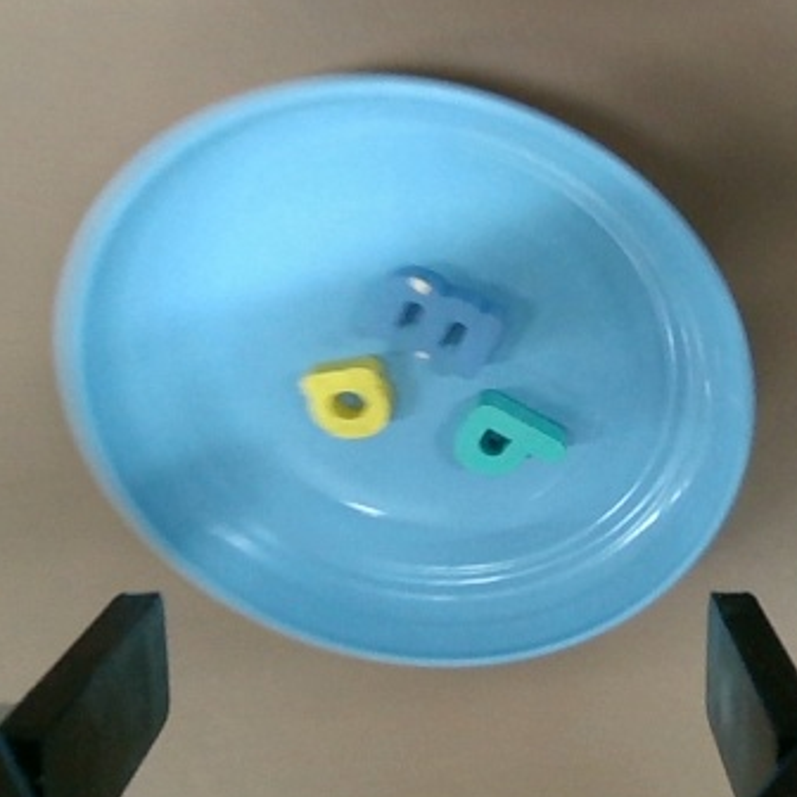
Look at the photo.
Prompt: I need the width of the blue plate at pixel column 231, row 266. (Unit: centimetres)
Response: 19.7 centimetres.

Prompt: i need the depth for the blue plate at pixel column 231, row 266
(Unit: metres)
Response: 0.265 metres.

